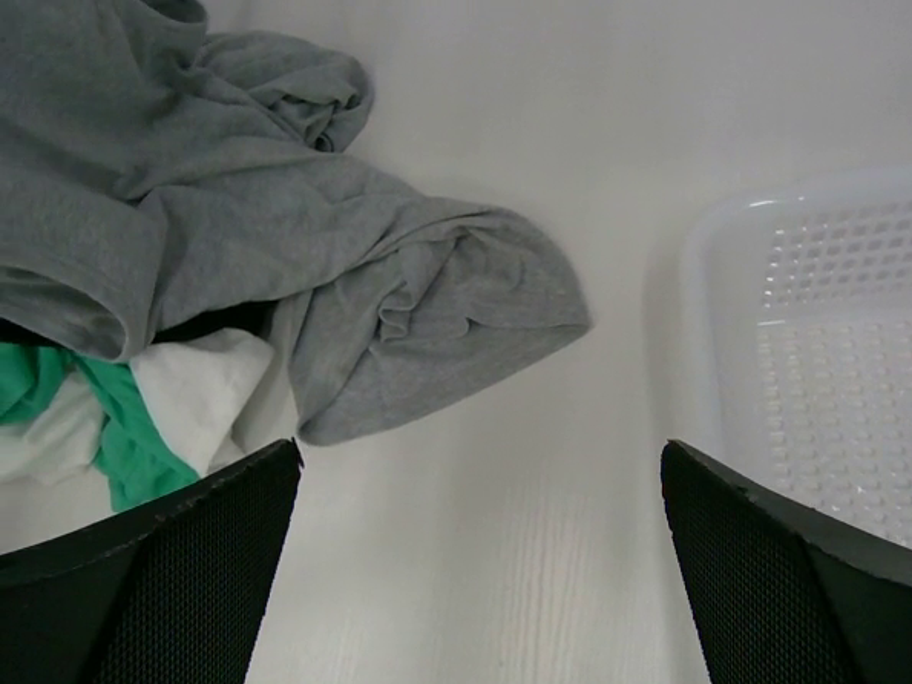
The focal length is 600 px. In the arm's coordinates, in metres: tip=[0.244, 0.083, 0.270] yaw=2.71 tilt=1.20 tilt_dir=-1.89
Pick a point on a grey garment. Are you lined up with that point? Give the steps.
Grey garment: pixel (169, 192)
Where the gripper would land, going straight down: (592, 519)
Gap right in the picture ≈ -0.298 m
Gap up in the picture ≈ 0.241 m
Picture right, in the arm's axes = (cos(yaw), sin(yaw)) = (cos(2.71), sin(2.71)) = (-0.908, 0.418)
Picture up, in the arm's axes = (-sin(yaw), cos(yaw)) = (-0.418, -0.908)
Move = gap right × picture right + gap up × picture up = -0.298 × (-0.908, 0.418) + 0.241 × (-0.418, -0.908) = (0.170, -0.343) m
New position = tip + move = (0.244, 0.083) + (0.170, -0.343) = (0.414, -0.260) m
Distance to move = √(0.170² + (-0.343)²) = 0.383 m
Lined up (within 0.02 m)? 0.383 ≥ 0.02, so no
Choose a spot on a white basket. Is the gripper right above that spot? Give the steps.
White basket: pixel (833, 289)
Where the gripper would land, going straight down: (592, 519)
Gap right in the picture ≈ 0.154 m
Gap up in the picture ≈ 0.128 m
Picture right, in the arm's axes = (cos(yaw), sin(yaw)) = (cos(2.71), sin(2.71)) = (-0.908, 0.418)
Picture up, in the arm's axes = (-sin(yaw), cos(yaw)) = (-0.418, -0.908)
Move = gap right × picture right + gap up × picture up = 0.154 × (-0.908, 0.418) + 0.128 × (-0.418, -0.908) = (-0.193, -0.052) m
New position = tip + move = (0.244, 0.083) + (-0.193, -0.052) = (0.051, 0.031) m
Distance to move = √((-0.193)² + (-0.052)²) = 0.200 m
Lined up (within 0.02 m)? 0.200 ≥ 0.02, so no
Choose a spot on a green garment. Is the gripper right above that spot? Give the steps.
Green garment: pixel (134, 457)
Where the gripper would land, going straight down: (592, 519)
Gap right in the picture ≈ -0.344 m
Gap up in the picture ≈ 0.049 m
Picture right, in the arm's axes = (cos(yaw), sin(yaw)) = (cos(2.71), sin(2.71)) = (-0.908, 0.418)
Picture up, in the arm's axes = (-sin(yaw), cos(yaw)) = (-0.418, -0.908)
Move = gap right × picture right + gap up × picture up = -0.344 × (-0.908, 0.418) + 0.049 × (-0.418, -0.908) = (0.292, -0.188) m
New position = tip + move = (0.244, 0.083) + (0.292, -0.188) = (0.536, -0.105) m
Distance to move = √(0.292² + (-0.188)²) = 0.347 m
Lined up (within 0.02 m)? 0.347 ≥ 0.02, so no
